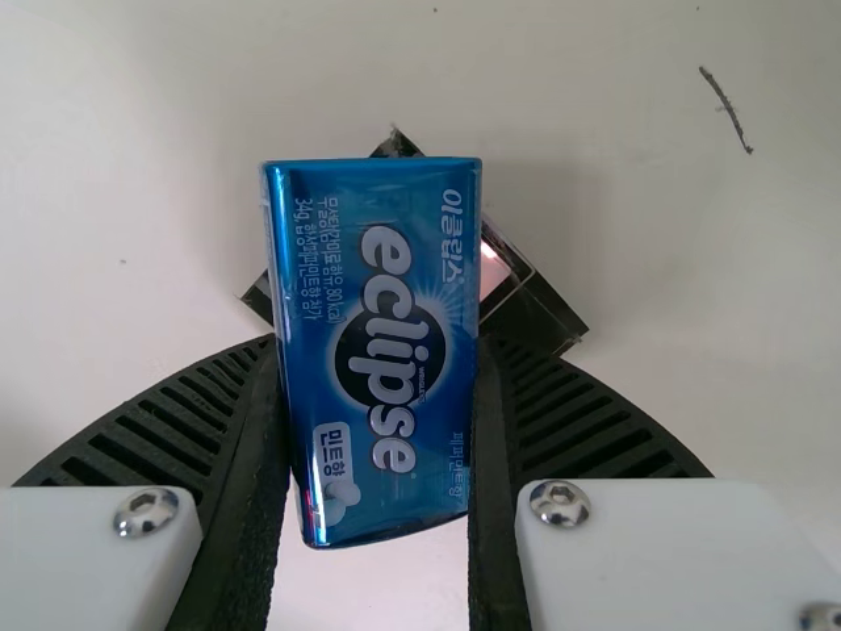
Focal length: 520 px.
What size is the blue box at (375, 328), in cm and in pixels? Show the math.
Actual span ~ 7.4 cm
Edges: (372, 159), (379, 539)
Apparent span = sqrt((379 - 372)**2 + (539 - 159)**2) = 380 px
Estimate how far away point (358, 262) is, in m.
0.091
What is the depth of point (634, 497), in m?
0.063
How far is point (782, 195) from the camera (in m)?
0.121
